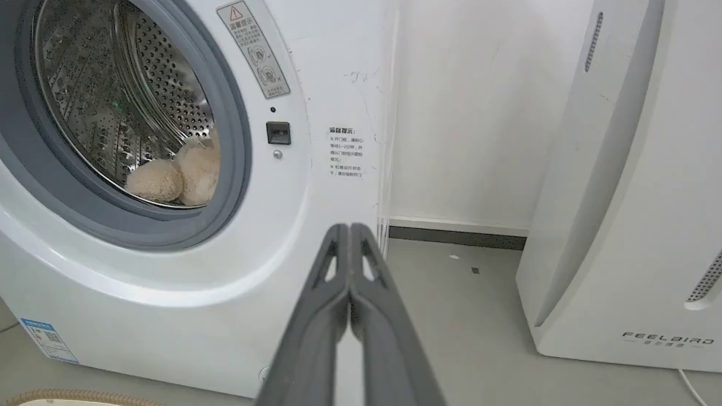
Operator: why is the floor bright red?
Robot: it isn't red, the floor is gray.
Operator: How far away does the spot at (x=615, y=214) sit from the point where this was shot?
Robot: Estimated at 49.5cm.
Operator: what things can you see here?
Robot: a white front-loading washing machine with something fluffy and cream inside, a white appliance, a gray floor, a white wall and the gripper.
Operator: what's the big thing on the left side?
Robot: a front-loading washing machine
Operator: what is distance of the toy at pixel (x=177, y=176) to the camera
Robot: 53.9cm.
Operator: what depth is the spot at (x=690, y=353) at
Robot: The depth is 61.4cm.
